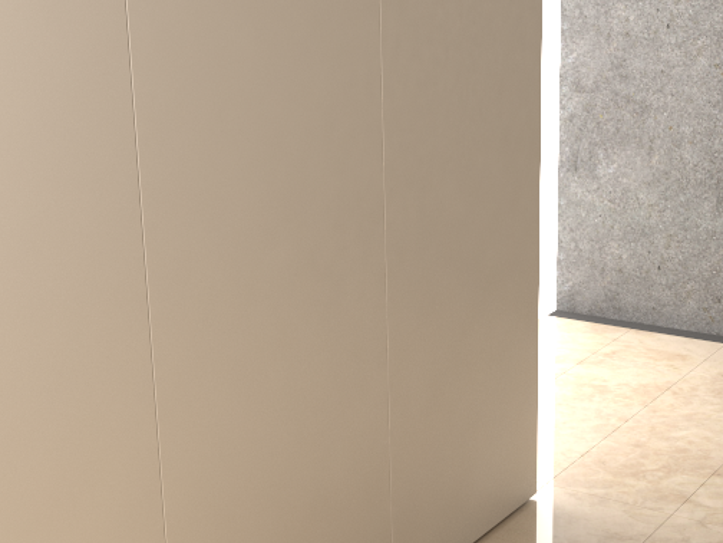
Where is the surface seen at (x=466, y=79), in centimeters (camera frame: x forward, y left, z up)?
(322, -26, 48)

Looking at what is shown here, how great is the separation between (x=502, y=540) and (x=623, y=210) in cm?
224

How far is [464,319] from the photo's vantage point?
11.1 ft

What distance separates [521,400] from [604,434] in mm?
754

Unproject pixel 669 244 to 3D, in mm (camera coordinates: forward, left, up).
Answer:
(5396, -1279, 110)

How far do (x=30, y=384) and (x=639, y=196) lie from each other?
148 inches

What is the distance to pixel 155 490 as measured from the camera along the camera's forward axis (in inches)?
95.9

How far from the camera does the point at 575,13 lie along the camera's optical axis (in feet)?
17.7

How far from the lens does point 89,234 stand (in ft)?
7.24

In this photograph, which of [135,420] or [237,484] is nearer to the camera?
[135,420]

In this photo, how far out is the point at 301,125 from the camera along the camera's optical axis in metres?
2.68

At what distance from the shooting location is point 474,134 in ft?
10.8

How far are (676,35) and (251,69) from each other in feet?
10.1

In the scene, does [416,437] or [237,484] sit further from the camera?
[416,437]

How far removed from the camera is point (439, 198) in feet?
10.5

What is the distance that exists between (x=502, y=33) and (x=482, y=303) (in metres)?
0.71

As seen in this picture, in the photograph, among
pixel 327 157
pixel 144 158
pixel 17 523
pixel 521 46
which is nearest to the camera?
pixel 17 523

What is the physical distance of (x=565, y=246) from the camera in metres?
5.67

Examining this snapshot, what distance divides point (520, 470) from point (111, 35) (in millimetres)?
2068

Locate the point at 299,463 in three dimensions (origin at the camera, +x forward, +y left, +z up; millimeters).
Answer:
(2826, 140, -427)

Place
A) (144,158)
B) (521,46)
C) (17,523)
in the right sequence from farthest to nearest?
(521,46), (144,158), (17,523)

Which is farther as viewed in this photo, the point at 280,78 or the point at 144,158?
the point at 280,78

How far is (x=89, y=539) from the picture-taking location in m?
2.30
